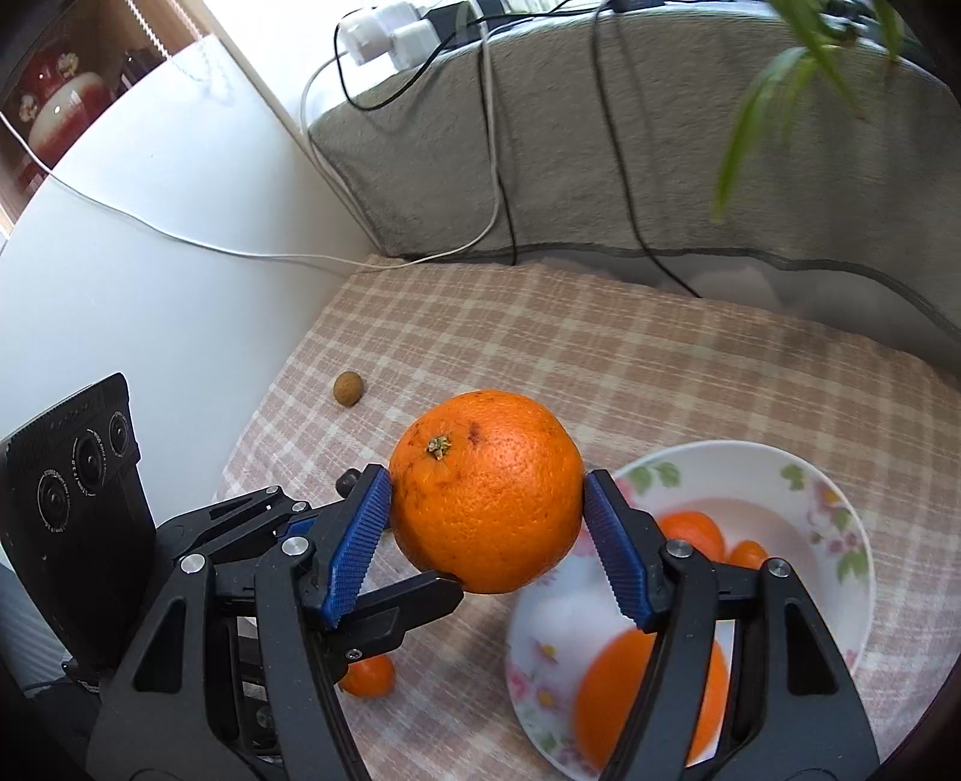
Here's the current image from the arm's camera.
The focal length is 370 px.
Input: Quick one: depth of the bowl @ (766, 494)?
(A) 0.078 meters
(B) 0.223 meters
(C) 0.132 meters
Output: C
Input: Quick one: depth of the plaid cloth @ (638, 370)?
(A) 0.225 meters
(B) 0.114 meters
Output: A
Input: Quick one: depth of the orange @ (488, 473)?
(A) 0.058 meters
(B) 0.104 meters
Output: B
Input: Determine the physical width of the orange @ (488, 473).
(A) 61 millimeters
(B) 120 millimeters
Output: A
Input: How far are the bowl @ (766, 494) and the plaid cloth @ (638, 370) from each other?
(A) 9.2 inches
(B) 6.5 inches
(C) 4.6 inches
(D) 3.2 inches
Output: C
